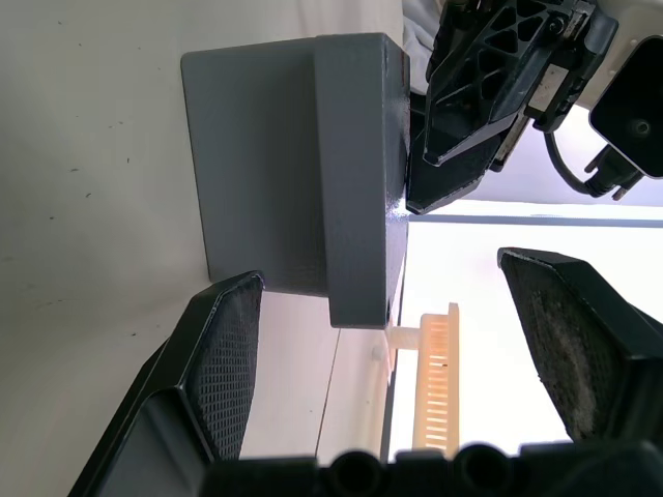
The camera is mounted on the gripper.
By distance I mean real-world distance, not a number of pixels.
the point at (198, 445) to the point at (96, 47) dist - 0.081 m
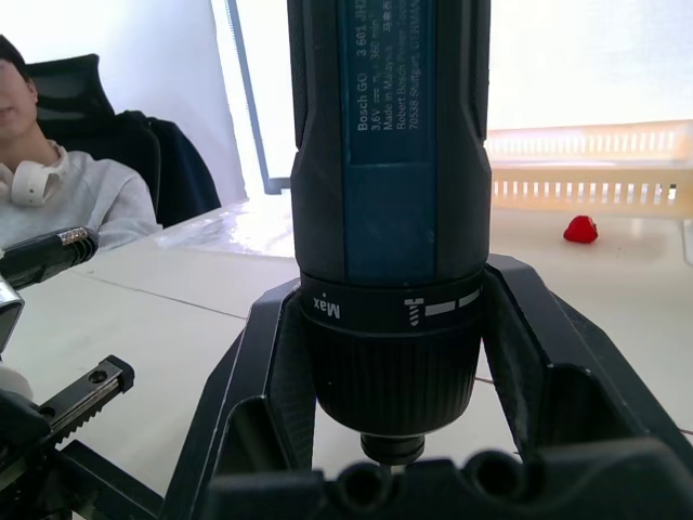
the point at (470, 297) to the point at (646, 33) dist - 0.726 m
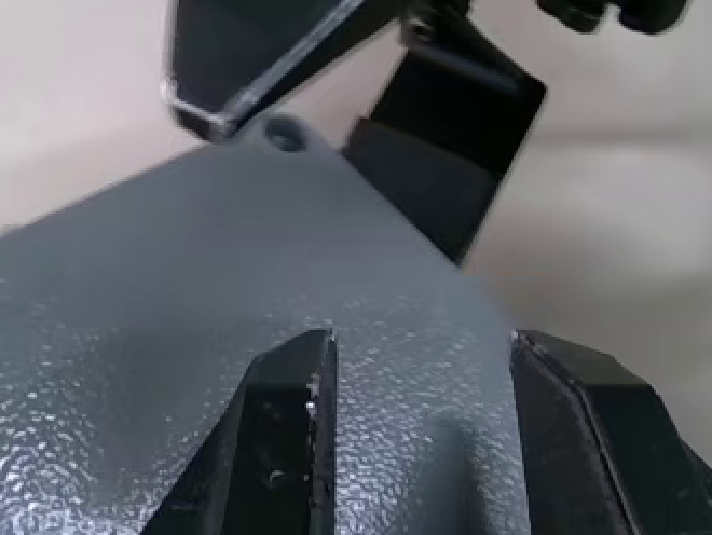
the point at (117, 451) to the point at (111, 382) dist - 0.008 m
